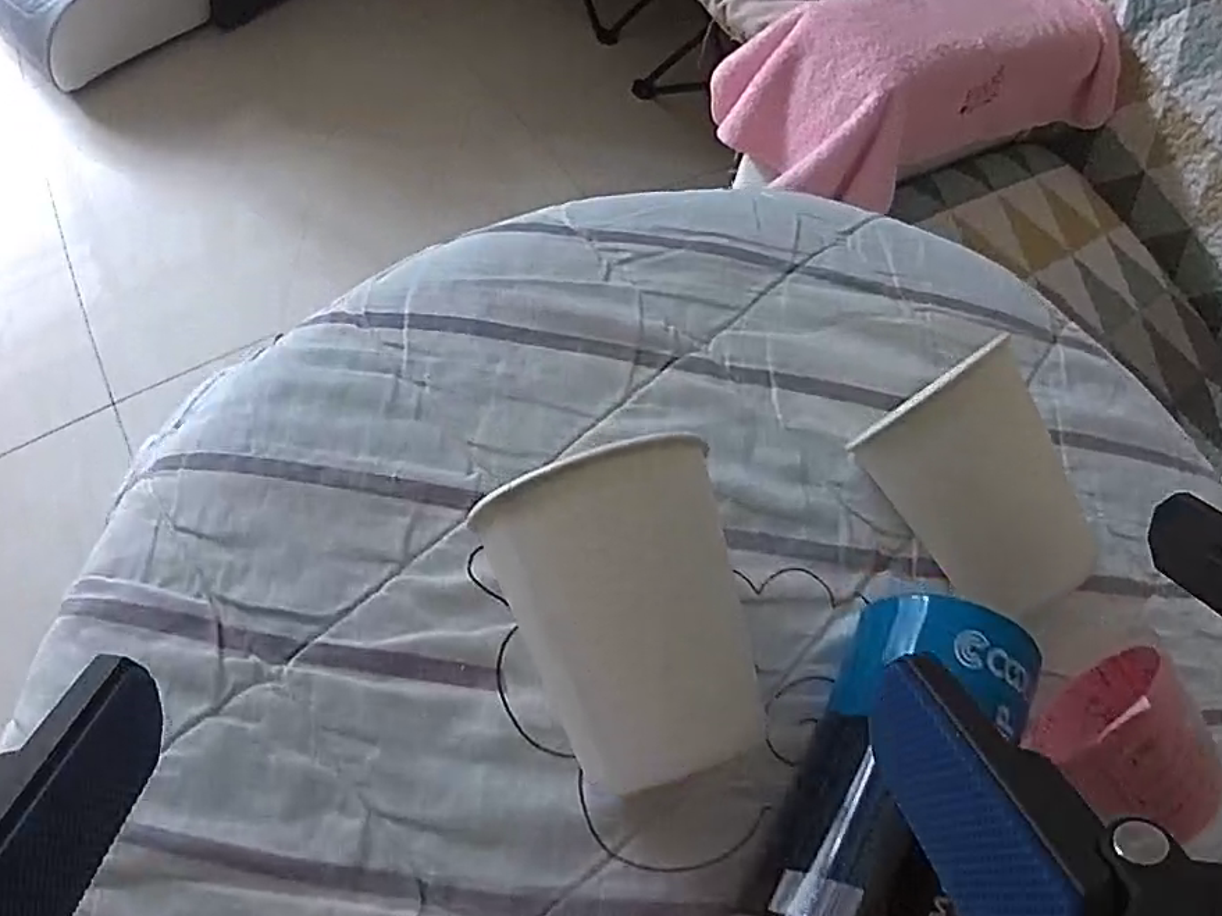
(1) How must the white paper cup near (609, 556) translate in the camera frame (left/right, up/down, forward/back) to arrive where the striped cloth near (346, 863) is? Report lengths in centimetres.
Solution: 7.3 cm to the left, then 9.4 cm down, then 0.3 cm forward
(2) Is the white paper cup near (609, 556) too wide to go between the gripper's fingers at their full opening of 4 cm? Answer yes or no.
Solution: yes
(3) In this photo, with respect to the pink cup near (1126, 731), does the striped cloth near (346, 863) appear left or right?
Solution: left
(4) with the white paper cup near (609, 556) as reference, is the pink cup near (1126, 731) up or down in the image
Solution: down
